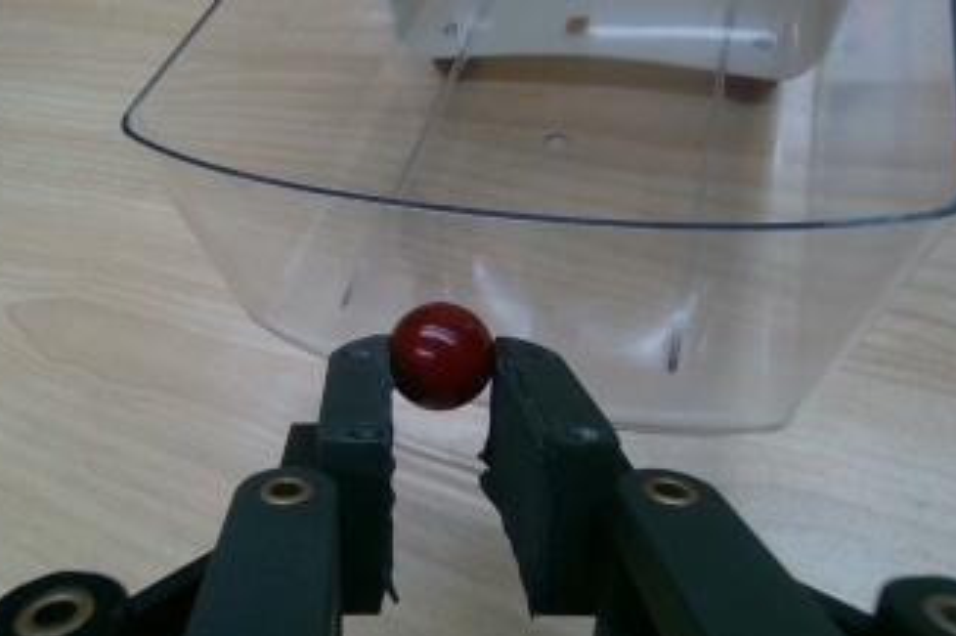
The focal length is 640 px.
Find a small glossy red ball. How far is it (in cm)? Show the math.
Location: (438, 353)
Opposite edges: (441, 303), (441, 408)
Apparent size = 408 − 303 = 105 px
Actual size ≈ 1.8 cm
Depth = focal length × actual size ÷ apparent size = 640 × 1.8 ÷ 105 = 11.0 cm
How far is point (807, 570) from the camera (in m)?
0.13
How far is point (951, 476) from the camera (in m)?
0.13
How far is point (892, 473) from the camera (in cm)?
13.4
